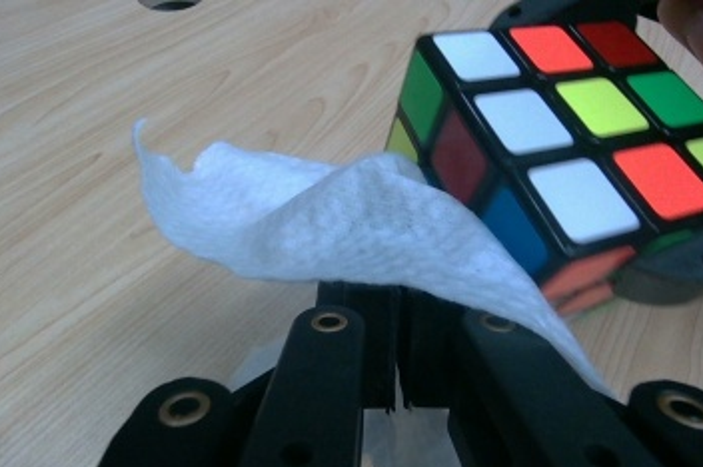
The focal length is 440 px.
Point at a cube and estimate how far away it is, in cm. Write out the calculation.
Pixel: (552, 124)
Endpoints: (452, 32), (667, 246)
Span in pixels = sqrt((667 - 452)**2 + (246 - 32)**2) = 303 px
True span ~ 5.8 cm
Depth = focal length * true span / span in pixels = 440 * 5.8 / 303 = 8.4 cm
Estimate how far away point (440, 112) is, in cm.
8.7
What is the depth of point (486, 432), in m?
0.063
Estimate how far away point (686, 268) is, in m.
0.071
